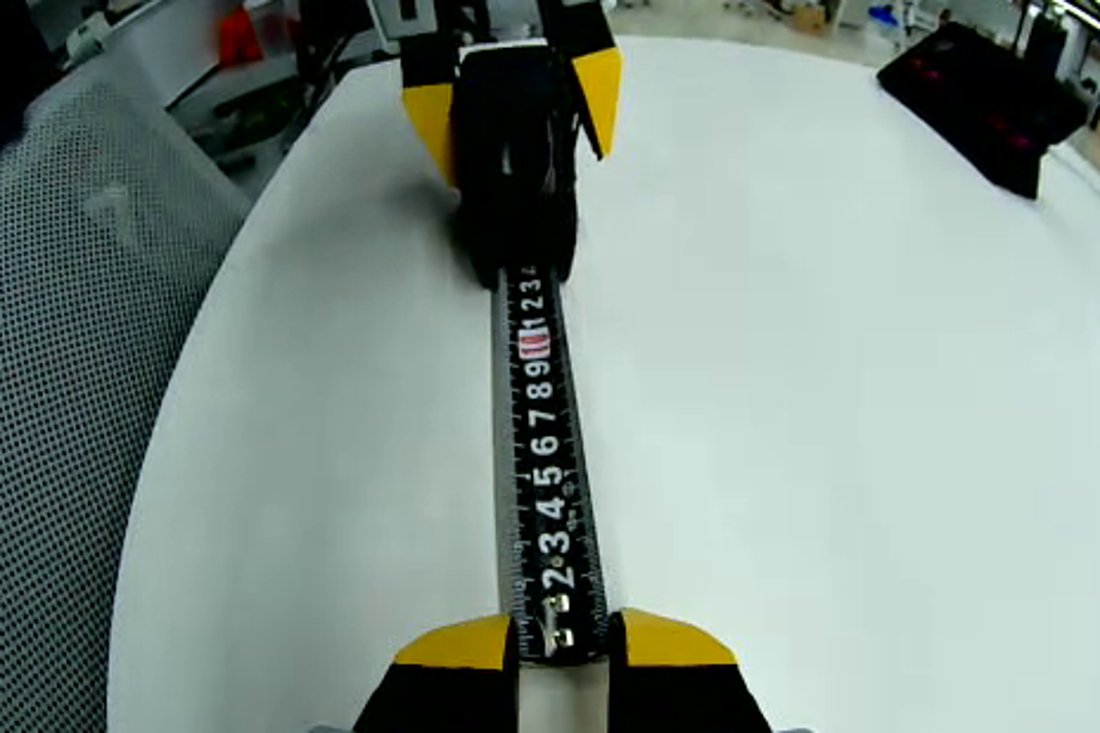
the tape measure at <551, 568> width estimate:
1.1 inches
